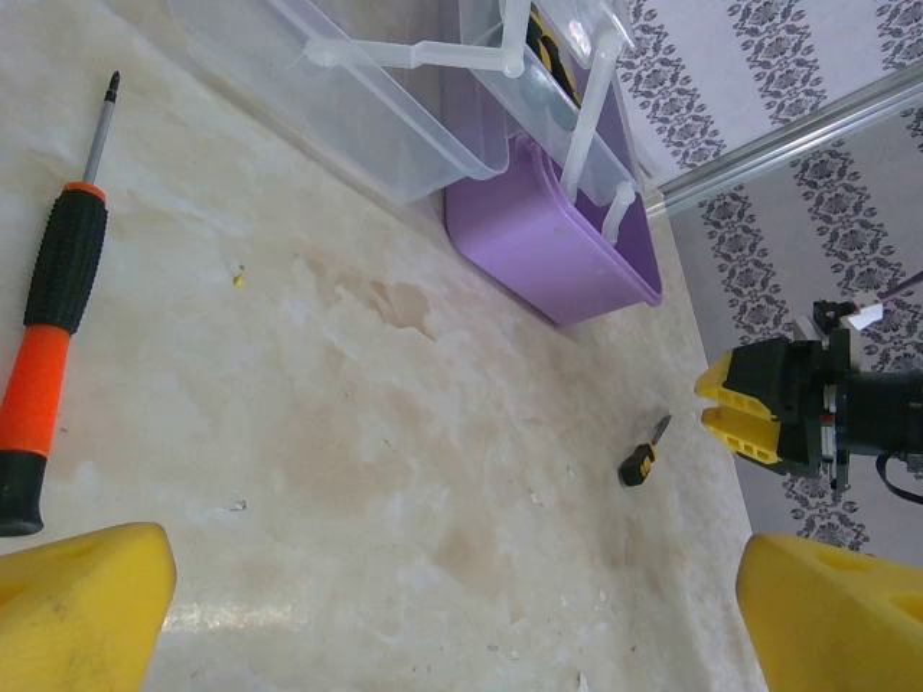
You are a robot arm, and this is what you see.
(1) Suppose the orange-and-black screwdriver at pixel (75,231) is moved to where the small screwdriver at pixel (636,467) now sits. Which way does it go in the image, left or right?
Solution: Right.
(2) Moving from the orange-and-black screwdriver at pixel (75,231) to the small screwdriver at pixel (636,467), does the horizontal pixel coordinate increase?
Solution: Yes.
